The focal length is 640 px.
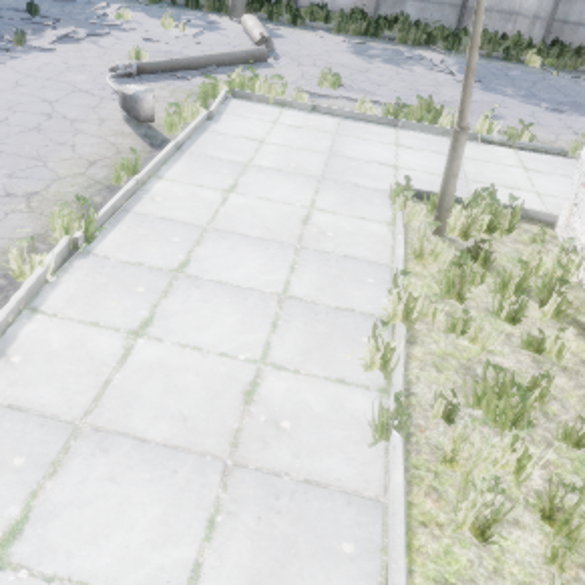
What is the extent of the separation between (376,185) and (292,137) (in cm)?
189

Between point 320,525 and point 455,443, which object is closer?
point 320,525

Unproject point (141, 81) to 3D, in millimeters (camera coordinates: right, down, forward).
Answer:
(-2759, -3880, 11162)

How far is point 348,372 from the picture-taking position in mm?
5193

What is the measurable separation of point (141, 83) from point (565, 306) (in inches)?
316

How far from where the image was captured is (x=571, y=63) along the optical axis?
702 inches

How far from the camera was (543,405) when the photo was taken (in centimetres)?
522

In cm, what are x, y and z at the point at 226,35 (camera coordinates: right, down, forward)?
(-173, -672, 1580)

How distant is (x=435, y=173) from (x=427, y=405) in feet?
16.6

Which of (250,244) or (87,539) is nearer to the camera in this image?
(87,539)

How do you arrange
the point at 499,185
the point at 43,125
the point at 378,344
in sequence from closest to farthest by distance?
the point at 378,344, the point at 43,125, the point at 499,185

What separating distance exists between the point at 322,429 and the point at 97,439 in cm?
150

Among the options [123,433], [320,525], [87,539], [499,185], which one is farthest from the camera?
[499,185]

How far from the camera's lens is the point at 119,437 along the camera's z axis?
4288 millimetres

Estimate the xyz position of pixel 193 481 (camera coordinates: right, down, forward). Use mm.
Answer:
(-608, 1105, 4103)

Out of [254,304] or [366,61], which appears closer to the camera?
[254,304]

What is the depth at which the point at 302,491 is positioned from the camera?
165 inches

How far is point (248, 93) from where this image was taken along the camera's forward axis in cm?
1104

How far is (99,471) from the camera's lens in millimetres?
4046

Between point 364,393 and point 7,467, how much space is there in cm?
249

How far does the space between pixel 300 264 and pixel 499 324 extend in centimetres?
194

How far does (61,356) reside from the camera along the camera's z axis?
15.8 feet

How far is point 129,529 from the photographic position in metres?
3.76
